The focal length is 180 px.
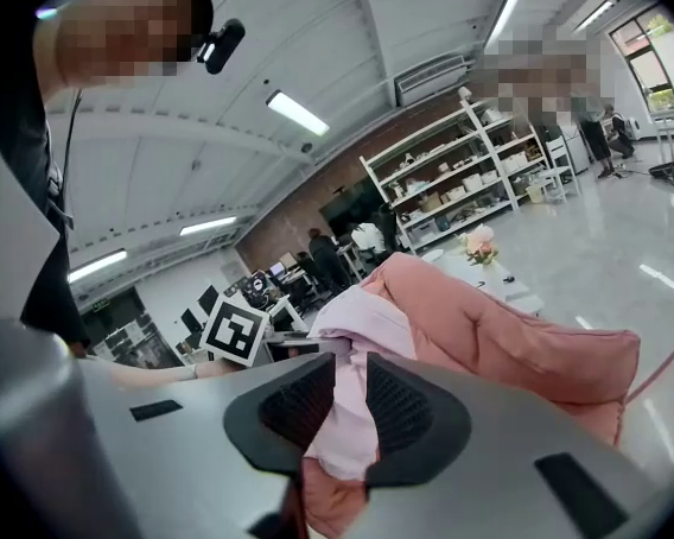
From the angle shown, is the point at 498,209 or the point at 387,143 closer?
the point at 498,209

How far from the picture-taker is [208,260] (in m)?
4.553

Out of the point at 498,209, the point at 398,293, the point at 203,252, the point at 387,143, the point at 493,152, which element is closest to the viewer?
the point at 398,293

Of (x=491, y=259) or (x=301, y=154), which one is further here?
(x=301, y=154)

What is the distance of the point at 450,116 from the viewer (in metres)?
2.162

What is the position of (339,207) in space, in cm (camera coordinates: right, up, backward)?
(5.6, 137.3, -380.0)

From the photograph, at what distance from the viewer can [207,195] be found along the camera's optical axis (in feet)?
9.479

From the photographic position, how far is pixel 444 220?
2960 mm

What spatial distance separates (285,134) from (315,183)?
1.527 metres

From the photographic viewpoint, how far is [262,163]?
10.055 ft

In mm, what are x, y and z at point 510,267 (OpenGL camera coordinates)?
(1936, 6, -1486)

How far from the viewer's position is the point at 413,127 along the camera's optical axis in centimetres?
292.8

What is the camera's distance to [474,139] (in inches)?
97.38

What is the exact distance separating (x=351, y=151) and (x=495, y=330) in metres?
4.238

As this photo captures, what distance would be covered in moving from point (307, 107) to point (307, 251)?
332.4cm

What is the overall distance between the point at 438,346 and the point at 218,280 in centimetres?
557.9

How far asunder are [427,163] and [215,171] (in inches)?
153.01

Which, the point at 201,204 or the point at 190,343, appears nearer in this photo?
the point at 190,343

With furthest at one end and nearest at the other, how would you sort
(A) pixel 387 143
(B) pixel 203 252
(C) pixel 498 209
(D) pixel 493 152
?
(B) pixel 203 252
(A) pixel 387 143
(C) pixel 498 209
(D) pixel 493 152

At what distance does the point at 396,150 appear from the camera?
2.840 meters

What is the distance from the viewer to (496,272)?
0.568 m

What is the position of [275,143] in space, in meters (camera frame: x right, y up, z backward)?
(-1.104, 2.203, -2.670)

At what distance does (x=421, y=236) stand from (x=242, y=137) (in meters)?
3.434
